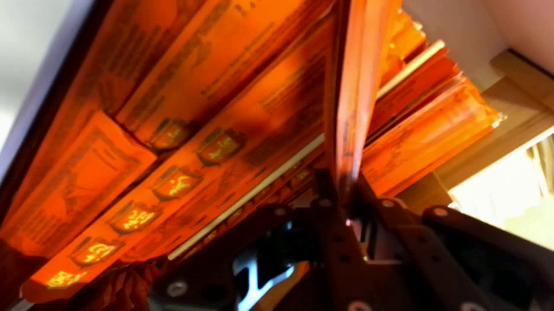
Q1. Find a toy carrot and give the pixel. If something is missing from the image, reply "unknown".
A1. unknown

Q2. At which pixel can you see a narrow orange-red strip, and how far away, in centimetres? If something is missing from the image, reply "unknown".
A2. [357, 87], 11.9 cm

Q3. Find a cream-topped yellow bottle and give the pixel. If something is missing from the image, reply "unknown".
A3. unknown

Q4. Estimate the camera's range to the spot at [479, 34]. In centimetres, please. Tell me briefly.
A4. 17.5 cm from the camera.

